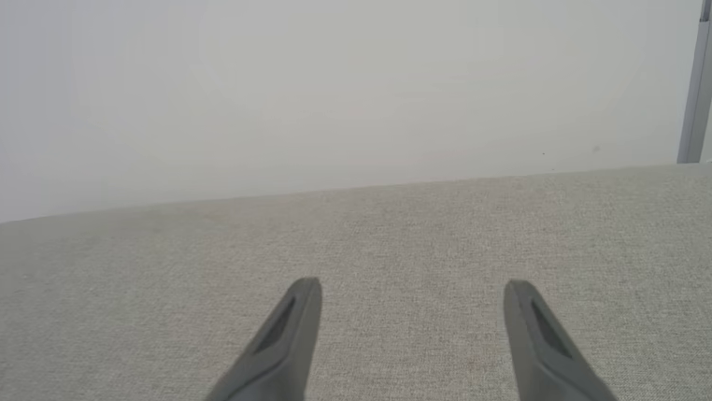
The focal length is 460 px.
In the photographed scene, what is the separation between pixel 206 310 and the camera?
0.32 meters

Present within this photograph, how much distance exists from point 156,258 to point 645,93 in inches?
21.86

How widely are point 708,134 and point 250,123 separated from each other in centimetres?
61.5

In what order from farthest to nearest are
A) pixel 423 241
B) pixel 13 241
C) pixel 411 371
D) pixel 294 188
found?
1. pixel 294 188
2. pixel 13 241
3. pixel 423 241
4. pixel 411 371

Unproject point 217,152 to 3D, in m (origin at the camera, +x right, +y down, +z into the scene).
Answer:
(-0.190, -0.065, 0.668)

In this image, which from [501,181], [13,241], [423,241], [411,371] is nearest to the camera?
[411,371]

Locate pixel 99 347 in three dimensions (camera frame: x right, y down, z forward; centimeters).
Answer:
(-16.6, 9.6, 31.6)

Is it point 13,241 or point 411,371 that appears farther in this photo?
point 13,241

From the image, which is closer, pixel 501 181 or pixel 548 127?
pixel 501 181

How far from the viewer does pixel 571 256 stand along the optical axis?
0.962 feet

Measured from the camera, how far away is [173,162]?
689 millimetres

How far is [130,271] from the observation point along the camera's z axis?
0.40m

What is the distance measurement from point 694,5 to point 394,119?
1.192ft

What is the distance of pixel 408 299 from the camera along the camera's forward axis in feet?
0.94

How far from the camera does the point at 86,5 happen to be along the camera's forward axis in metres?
0.60

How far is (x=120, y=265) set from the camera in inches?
16.21

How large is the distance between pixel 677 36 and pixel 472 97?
0.24 meters

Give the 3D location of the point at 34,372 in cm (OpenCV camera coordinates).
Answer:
(-20.4, 11.0, 31.1)

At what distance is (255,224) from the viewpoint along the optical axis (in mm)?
430

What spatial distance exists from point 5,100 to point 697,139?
945mm

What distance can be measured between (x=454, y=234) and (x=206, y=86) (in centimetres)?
42.1

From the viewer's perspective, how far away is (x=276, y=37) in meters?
0.58

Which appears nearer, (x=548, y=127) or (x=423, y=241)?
(x=423, y=241)
